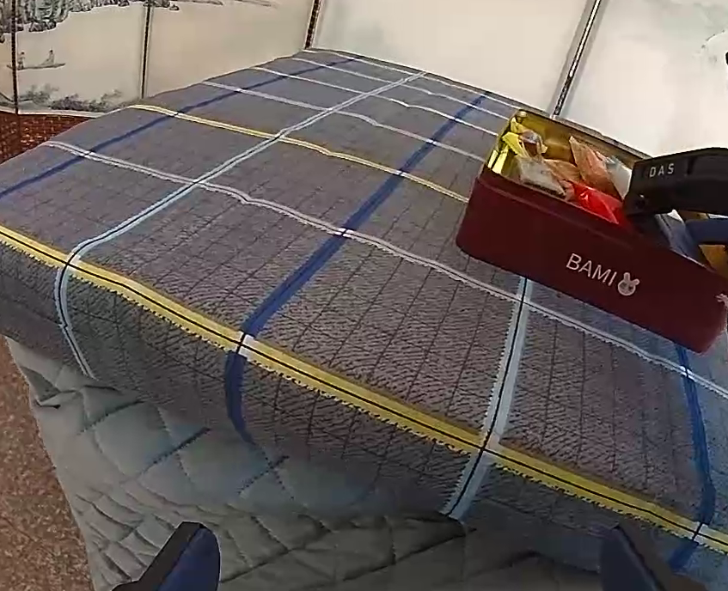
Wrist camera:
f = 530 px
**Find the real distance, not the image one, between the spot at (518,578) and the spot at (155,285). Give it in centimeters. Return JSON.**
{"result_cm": 21.5}

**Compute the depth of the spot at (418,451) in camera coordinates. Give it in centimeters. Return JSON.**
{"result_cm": 19.7}

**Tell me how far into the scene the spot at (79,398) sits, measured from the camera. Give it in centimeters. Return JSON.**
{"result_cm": 33.0}

